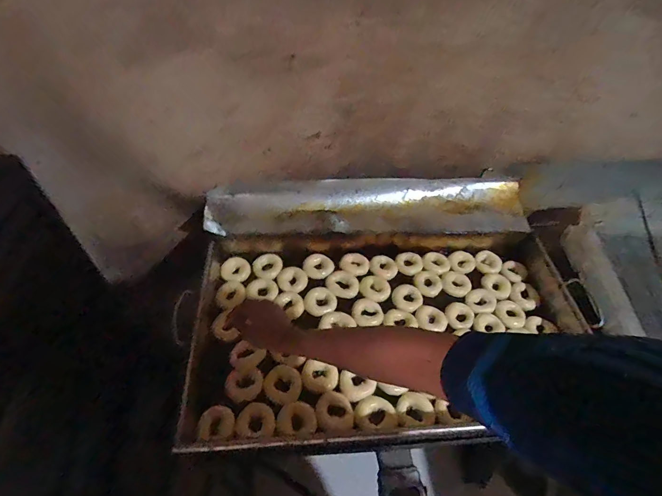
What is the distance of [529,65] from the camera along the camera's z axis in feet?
2.493

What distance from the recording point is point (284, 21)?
64.3 cm

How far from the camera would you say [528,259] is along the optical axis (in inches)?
37.72

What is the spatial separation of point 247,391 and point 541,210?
979 millimetres

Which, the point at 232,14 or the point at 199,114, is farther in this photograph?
the point at 199,114

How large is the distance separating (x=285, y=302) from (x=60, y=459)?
715 mm

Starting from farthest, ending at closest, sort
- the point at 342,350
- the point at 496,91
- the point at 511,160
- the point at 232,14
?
the point at 511,160 → the point at 496,91 → the point at 232,14 → the point at 342,350

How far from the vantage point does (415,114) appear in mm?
881

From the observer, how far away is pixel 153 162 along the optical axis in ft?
2.721

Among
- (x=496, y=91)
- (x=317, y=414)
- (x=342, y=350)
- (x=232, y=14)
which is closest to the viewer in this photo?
(x=342, y=350)

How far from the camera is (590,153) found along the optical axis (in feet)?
3.481

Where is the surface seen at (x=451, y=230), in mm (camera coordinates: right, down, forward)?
(324, -47, 975)

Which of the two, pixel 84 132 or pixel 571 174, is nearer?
pixel 84 132

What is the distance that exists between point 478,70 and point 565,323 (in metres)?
0.598

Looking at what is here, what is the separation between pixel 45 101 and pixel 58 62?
8.5 centimetres

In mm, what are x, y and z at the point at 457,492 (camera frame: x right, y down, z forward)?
(473, 920, 1354)

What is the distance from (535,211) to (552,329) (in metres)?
0.402

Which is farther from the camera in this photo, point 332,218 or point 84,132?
point 332,218

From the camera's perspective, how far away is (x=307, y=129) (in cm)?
80.8

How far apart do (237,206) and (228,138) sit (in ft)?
0.587

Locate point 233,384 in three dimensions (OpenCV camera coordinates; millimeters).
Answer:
(-198, 278, 738)

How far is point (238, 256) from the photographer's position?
0.936 m

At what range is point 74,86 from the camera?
696 mm
